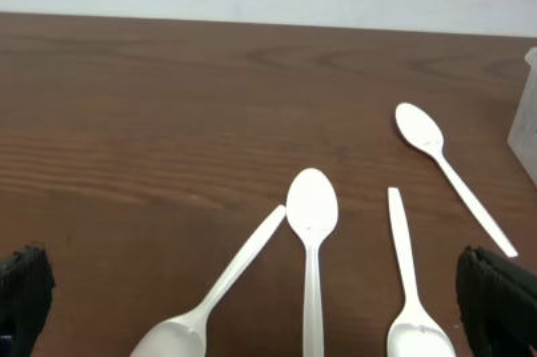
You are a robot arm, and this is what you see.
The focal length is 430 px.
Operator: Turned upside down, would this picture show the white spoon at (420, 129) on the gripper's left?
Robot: yes
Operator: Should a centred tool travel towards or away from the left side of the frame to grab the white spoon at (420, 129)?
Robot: away from
